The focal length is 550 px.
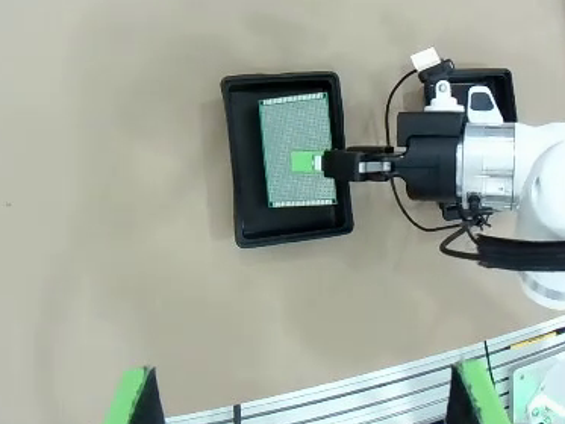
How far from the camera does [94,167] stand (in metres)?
0.581

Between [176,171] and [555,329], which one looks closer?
[176,171]

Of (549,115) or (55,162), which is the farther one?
(549,115)

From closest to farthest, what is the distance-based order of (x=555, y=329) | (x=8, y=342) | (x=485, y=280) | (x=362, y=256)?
(x=8, y=342) < (x=362, y=256) < (x=485, y=280) < (x=555, y=329)

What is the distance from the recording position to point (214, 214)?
61.8 cm

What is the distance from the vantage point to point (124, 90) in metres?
0.584

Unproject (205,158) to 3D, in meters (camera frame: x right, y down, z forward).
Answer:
(-0.088, -0.061, 0.612)

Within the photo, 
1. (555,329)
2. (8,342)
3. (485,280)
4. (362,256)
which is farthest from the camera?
(555,329)

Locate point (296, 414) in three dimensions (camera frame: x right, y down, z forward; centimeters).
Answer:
(1.9, 31.2, 80.2)

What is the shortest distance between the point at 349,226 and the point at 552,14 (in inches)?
18.72

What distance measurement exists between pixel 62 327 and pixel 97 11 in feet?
1.188

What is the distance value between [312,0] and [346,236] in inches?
11.56

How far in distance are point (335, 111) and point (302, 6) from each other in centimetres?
13.8

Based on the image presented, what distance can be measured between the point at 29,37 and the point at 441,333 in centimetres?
63.7

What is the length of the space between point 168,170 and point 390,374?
48.9cm

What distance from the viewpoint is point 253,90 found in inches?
24.39

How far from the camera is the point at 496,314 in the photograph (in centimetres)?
72.4

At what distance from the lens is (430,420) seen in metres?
0.862

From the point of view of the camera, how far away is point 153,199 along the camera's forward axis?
59.9 centimetres

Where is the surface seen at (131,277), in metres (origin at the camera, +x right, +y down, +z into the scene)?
(-0.171, 0.074, 0.597)

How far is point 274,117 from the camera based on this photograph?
0.613 meters

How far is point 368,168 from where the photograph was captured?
0.501 meters

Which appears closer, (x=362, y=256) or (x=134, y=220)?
(x=134, y=220)
